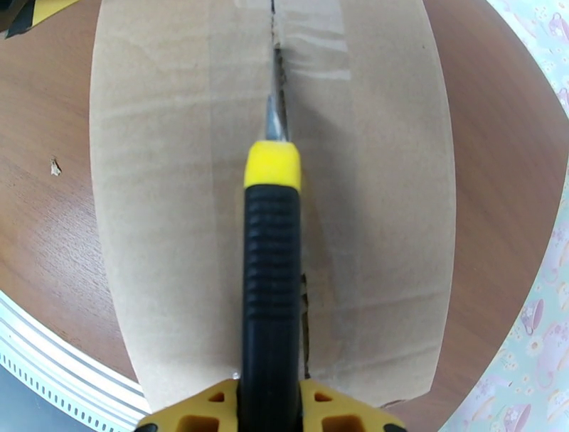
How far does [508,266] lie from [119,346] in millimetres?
491

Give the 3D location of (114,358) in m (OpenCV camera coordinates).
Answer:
(-0.169, 0.127, 0.264)

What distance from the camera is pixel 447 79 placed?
0.251 metres

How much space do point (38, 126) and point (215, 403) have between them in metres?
0.301

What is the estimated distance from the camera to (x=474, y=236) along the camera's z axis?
0.291 metres

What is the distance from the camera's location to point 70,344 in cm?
25.5

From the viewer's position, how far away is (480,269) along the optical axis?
302 millimetres

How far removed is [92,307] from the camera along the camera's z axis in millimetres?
250

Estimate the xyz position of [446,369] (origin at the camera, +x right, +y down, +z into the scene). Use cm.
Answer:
(23.6, 17.9, 32.6)

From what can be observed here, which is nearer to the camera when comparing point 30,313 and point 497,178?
point 30,313

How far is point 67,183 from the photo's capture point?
22.4 centimetres

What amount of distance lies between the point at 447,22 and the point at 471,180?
0.669 feet

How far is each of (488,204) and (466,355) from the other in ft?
0.693

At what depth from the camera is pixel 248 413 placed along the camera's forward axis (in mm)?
65

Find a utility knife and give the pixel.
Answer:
[269,283]

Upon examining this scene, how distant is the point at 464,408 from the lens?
0.392 m

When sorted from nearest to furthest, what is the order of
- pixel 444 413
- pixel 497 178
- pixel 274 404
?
pixel 274 404 → pixel 497 178 → pixel 444 413

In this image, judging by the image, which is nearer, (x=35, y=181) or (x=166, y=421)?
(x=166, y=421)
